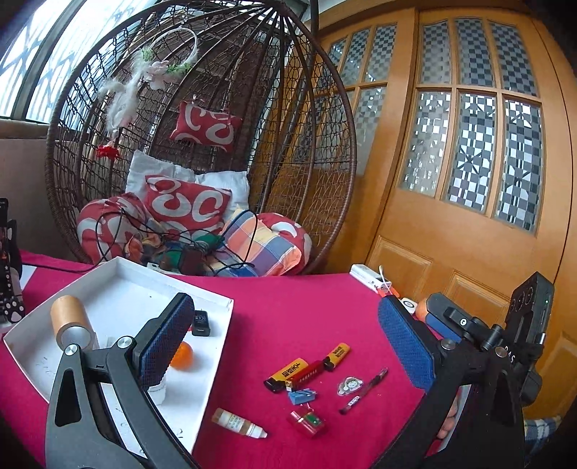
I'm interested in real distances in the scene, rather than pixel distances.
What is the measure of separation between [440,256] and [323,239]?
0.41 m

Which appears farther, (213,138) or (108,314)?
(213,138)

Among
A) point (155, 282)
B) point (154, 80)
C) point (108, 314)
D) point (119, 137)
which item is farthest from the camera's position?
point (119, 137)

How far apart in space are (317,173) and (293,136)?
1.034 ft

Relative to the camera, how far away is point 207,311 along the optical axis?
0.37 meters

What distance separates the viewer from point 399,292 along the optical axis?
0.69 meters

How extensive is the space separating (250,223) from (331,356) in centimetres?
53.9

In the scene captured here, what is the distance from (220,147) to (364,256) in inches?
31.40

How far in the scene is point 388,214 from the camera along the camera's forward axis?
772mm

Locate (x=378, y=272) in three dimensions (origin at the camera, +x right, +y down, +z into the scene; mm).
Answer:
(348, 135, 777)

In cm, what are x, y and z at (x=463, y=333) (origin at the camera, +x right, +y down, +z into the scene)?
(12.8, 6.9, 11.0)

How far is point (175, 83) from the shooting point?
27.95 inches

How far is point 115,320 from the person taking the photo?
247mm

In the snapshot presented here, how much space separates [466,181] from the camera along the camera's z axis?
53.2 cm

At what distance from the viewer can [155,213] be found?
2.325 feet

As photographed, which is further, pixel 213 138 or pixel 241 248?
pixel 213 138

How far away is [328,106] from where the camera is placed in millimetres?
1037
